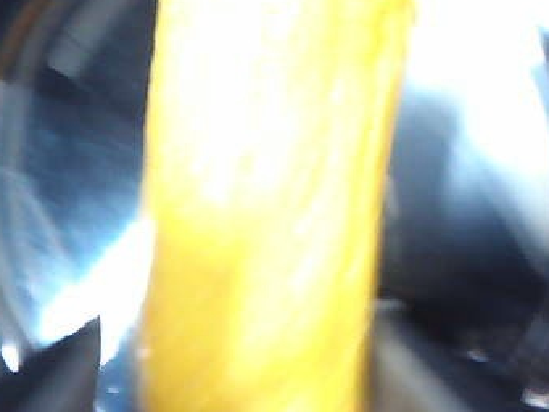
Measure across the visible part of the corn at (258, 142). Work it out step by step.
Actual span ≈ 3.8 cm
Edges: (145, 130), (388, 157)
Span in pixels = sqrt((388 - 145)^2 + (157 - 130)^2) = 244 px
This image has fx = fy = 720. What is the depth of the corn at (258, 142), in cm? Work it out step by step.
Depth = focal length * actual span / span in pixels = 720 * 3.8 / 244 = 11.2 cm
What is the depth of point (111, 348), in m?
0.157
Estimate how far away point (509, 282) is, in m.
0.159
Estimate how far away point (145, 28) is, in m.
0.175
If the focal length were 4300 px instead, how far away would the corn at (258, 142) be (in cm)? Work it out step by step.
Depth = focal length * actual span / span in pixels = 4300 * 3.8 / 244 = 67.0 cm
